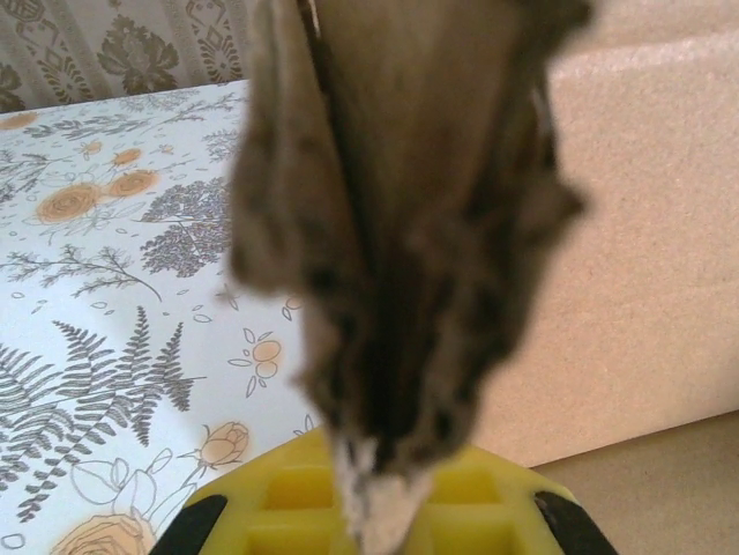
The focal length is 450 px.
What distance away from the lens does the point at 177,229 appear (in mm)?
270

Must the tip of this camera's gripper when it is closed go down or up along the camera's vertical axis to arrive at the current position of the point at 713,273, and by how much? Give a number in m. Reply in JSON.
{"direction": "up", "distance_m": 0.035}

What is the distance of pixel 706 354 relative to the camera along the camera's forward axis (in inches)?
5.14

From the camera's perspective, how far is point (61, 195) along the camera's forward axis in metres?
0.304

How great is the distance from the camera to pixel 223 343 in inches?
8.30

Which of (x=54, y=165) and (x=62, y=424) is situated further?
(x=54, y=165)

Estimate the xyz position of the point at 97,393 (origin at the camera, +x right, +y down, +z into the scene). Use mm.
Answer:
(-122, 51, 198)

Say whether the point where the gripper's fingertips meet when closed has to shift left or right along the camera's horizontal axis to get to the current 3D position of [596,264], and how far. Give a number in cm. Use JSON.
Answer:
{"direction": "right", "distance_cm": 4.6}

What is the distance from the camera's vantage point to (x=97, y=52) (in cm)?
39.1

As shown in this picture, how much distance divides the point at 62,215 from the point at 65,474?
182 mm

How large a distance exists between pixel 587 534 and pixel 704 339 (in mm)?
99

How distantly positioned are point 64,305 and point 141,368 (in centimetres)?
7.0

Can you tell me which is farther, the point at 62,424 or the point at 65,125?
the point at 65,125

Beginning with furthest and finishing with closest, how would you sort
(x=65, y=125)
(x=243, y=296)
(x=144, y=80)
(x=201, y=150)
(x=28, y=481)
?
(x=144, y=80) > (x=65, y=125) > (x=201, y=150) > (x=243, y=296) > (x=28, y=481)

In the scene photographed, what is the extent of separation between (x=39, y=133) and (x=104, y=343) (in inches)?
10.21

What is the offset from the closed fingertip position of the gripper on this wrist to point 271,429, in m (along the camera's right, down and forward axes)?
(-0.043, 0.026, 0.087)

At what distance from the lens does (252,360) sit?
0.204m

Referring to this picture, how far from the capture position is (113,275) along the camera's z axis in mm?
247

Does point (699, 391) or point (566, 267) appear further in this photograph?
point (699, 391)

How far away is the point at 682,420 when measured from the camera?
158mm

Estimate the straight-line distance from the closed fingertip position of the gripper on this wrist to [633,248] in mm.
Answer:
68

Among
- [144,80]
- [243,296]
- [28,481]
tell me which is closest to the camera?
[28,481]

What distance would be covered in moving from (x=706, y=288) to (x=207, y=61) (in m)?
0.429

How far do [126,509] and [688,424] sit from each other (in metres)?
0.212

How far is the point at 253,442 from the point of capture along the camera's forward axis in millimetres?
177

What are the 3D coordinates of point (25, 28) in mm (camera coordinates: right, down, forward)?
(-289, -208, 372)

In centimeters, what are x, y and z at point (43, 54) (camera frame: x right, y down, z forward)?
(-28.7, -19.4, 38.7)
